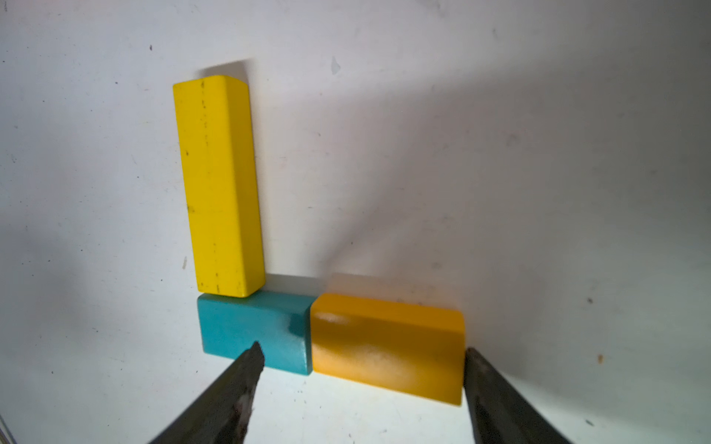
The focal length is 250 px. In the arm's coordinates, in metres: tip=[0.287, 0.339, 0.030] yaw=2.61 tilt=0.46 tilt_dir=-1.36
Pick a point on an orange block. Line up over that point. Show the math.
Orange block: pixel (386, 339)
Spot straight below the gripper: (359, 354)
Error right in the picture ≈ 0.011 m
Error up in the picture ≈ 0.009 m
Picture right, in the arm's axes = (cos(yaw), sin(yaw)) = (cos(2.61), sin(2.61)) = (-0.862, 0.507)
Picture up, in the arm's axes = (-sin(yaw), cos(yaw)) = (-0.507, -0.862)
Move = error right × picture right + error up × picture up = 0.011 × (-0.862, 0.507) + 0.009 × (-0.507, -0.862) = (-0.014, -0.002) m
New position = tip + move = (0.287, 0.339) + (-0.014, -0.002) = (0.273, 0.337) m
Distance to move = √((-0.014)² + (-0.002)²) = 0.014 m
Lined up before moving (within 0.02 m)? 0.014 < 0.02, so yes
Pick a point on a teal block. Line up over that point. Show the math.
Teal block: pixel (250, 327)
Spot straight below the gripper: (359, 354)
Error right in the picture ≈ -0.051 m
Error up in the picture ≈ 0.002 m
Picture right, in the arm's axes = (cos(yaw), sin(yaw)) = (cos(2.61), sin(2.61)) = (-0.862, 0.507)
Picture up, in the arm's axes = (-sin(yaw), cos(yaw)) = (-0.507, -0.862)
Move = error right × picture right + error up × picture up = -0.051 × (-0.862, 0.507) + 0.002 × (-0.507, -0.862) = (0.043, -0.028) m
New position = tip + move = (0.287, 0.339) + (0.043, -0.028) = (0.330, 0.311) m
Distance to move = √(0.043² + (-0.028)²) = 0.051 m
Lined up before moving (within 0.02 m)? 0.051 ≥ 0.02, so no
